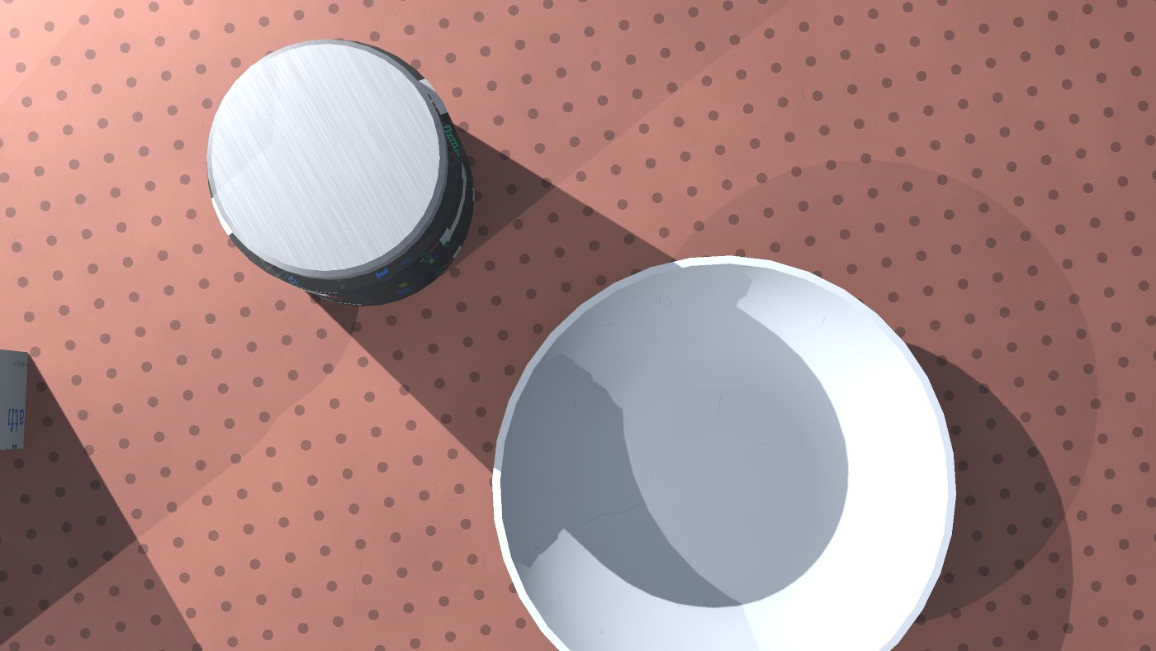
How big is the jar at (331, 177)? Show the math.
Actual span: about 8.5 cm
Opposite edges: (223, 226), (452, 124)
Span in pixels = sqrt((452 - 223)^2 + (226 - 124)^2) = 251 px
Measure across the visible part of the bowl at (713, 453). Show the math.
Actual span: about 17.1 cm
Opposite edges: (495, 453), (953, 453)
Span in pixels = 953 - 495 = 458 px
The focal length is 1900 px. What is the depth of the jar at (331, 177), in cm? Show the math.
Distance = focal length * actual span / span in pixels = 1900 * 8.5 / 251 = 64.3 cm
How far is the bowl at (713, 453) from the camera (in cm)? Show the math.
Distance = focal length * actual span / span in pixels = 1900 * 17.1 / 458 = 70.9 cm
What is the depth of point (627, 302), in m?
0.721
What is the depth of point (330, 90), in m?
0.629
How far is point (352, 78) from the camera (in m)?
0.629
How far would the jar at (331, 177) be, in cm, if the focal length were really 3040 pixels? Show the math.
Distance = focal length * actual span / span in pixels = 3040 * 8.5 / 251 = 102.9 cm
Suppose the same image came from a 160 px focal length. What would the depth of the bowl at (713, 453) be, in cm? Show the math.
Distance = focal length * actual span / span in pixels = 160 * 17.1 / 458 = 6.0 cm
